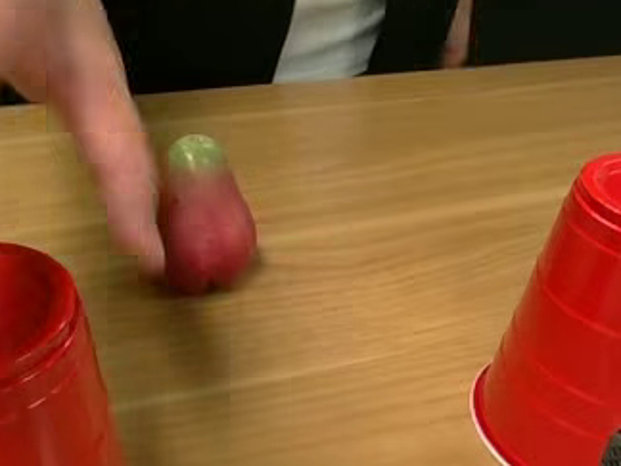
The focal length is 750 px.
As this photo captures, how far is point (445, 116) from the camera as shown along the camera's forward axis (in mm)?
626

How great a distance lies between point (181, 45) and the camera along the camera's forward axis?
25.19 inches

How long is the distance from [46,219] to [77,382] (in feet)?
0.87

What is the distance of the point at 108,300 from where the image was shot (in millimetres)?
376

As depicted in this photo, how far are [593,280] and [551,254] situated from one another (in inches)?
0.86

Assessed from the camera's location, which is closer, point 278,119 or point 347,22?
point 278,119

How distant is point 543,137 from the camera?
1.985 feet

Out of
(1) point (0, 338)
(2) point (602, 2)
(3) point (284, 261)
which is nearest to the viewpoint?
(1) point (0, 338)

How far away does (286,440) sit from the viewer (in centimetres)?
30.8

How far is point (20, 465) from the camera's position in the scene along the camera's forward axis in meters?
0.18

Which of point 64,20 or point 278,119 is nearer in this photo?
point 64,20

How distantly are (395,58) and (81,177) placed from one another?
374 mm

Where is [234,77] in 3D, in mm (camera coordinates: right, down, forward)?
(-69, -141, 675)

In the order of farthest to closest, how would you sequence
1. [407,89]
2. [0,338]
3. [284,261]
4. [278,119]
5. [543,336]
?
[407,89], [278,119], [284,261], [543,336], [0,338]

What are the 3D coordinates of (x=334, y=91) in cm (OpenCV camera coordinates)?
(2.0, -12.4, 66.1)

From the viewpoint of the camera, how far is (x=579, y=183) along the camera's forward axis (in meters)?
0.29

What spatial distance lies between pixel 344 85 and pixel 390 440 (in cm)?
41.8

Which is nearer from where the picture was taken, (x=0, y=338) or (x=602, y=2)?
(x=0, y=338)

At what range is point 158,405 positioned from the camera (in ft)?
1.04

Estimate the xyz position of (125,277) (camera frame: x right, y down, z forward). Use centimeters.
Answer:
(-9.9, 2.3, 39.4)

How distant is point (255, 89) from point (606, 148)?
0.28m

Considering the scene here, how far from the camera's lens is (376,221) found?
468 mm

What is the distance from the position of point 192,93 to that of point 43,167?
177mm
